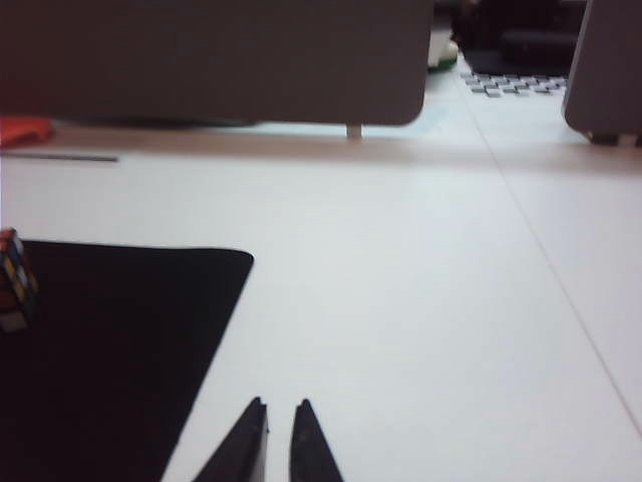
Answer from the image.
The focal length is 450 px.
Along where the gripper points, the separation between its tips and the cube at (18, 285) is 201 millimetres.
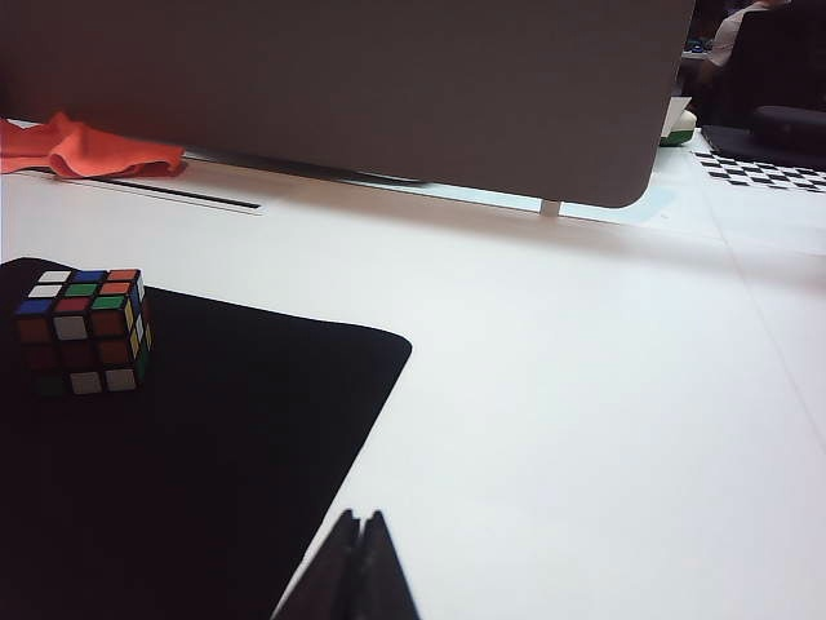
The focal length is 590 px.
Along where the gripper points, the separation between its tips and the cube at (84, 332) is 212 millimetres.
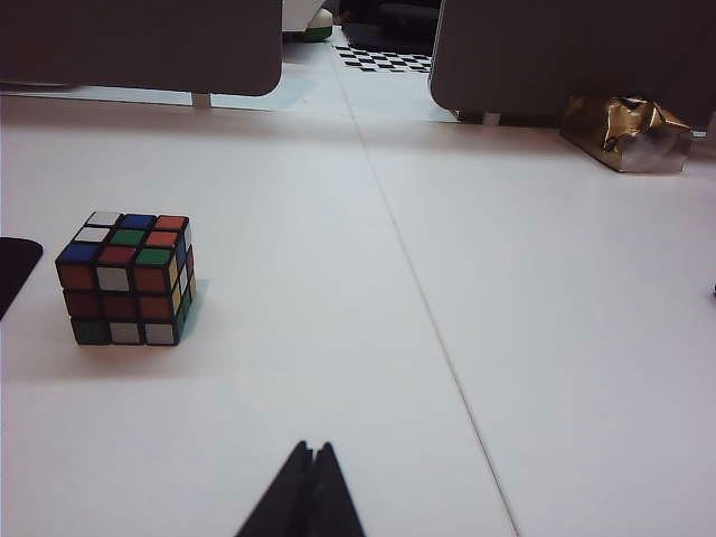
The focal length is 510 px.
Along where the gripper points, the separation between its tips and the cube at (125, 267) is 166 millimetres.
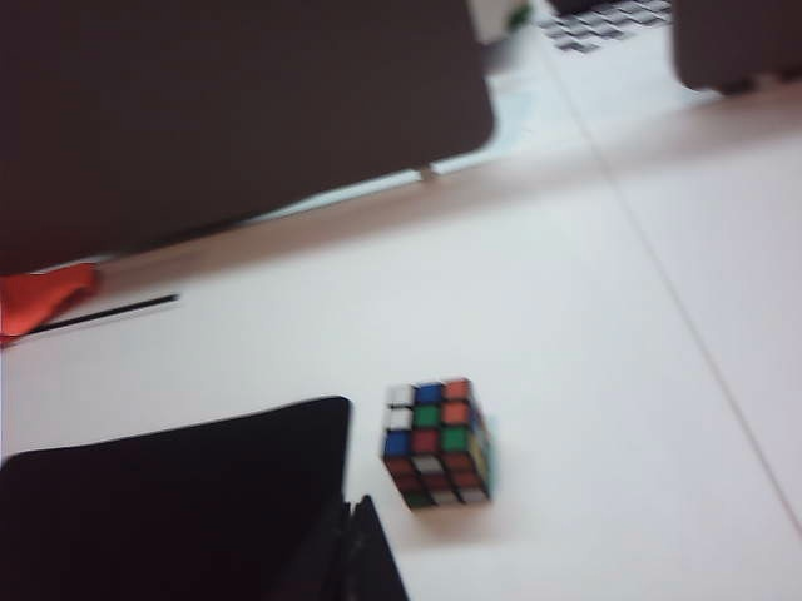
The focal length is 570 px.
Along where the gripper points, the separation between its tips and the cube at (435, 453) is 182 millimetres.
